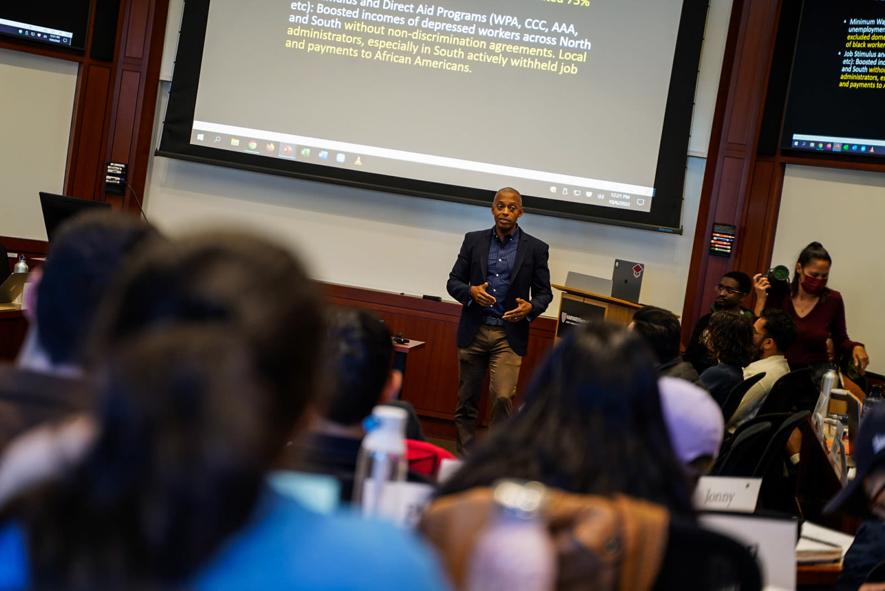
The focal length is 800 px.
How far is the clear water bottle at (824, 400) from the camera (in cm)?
387.9
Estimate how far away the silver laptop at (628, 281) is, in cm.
607.4
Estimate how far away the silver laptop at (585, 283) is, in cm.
585.5
